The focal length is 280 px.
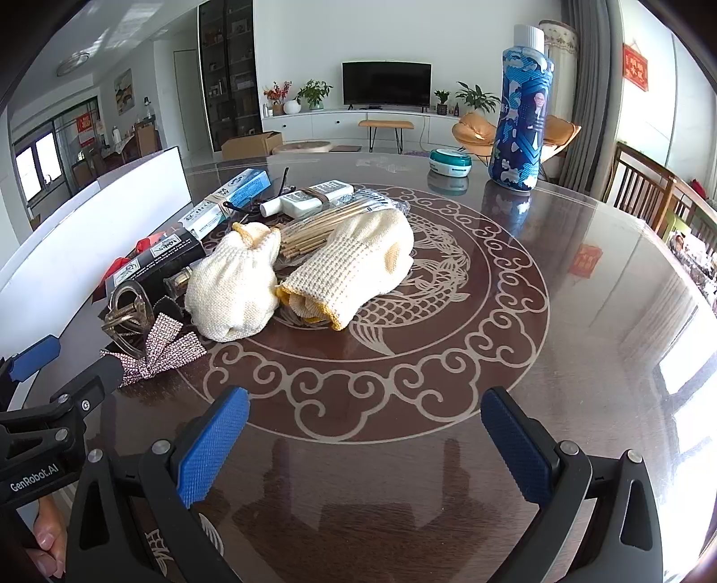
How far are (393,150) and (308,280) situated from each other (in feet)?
8.802

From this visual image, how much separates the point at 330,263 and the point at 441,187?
0.904 ft

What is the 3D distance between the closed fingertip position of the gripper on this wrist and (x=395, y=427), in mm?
30

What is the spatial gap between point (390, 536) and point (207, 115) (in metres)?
4.048

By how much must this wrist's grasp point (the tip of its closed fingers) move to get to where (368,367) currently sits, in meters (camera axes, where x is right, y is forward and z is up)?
(0.002, 0.031, 0.002)

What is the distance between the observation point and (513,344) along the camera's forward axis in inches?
6.65

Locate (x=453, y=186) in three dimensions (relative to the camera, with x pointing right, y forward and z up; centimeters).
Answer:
(13.5, 36.8, 18.2)

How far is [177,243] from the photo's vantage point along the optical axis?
0.204 meters

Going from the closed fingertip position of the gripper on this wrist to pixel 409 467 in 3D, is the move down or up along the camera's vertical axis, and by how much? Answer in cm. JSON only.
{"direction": "down", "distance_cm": 4.2}

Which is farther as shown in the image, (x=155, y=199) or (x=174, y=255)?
(x=155, y=199)

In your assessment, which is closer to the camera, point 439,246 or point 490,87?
point 439,246

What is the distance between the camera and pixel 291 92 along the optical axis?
2307mm

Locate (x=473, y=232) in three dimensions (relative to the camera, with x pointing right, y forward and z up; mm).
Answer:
(117, 270, 80)

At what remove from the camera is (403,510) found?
0.337 feet

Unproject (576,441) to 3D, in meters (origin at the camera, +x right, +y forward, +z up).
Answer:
(0.129, 0.115, -0.081)

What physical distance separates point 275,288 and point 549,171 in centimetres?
291.1

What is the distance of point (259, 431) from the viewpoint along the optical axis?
131 millimetres

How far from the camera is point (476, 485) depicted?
0.355 ft

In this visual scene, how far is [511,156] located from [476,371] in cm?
36.6

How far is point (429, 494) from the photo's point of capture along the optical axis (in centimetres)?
10.7

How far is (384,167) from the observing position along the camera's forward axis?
0.424 m

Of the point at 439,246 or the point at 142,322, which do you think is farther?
the point at 439,246

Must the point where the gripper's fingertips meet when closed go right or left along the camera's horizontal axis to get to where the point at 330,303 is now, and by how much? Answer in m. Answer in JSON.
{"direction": "left", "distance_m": 0.020}

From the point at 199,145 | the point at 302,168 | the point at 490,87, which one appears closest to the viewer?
the point at 302,168

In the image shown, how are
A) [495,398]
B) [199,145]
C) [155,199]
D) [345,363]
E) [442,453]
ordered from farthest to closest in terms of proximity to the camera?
[199,145]
[155,199]
[345,363]
[442,453]
[495,398]

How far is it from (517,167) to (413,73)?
2.631 m

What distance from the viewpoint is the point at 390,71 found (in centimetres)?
197.5
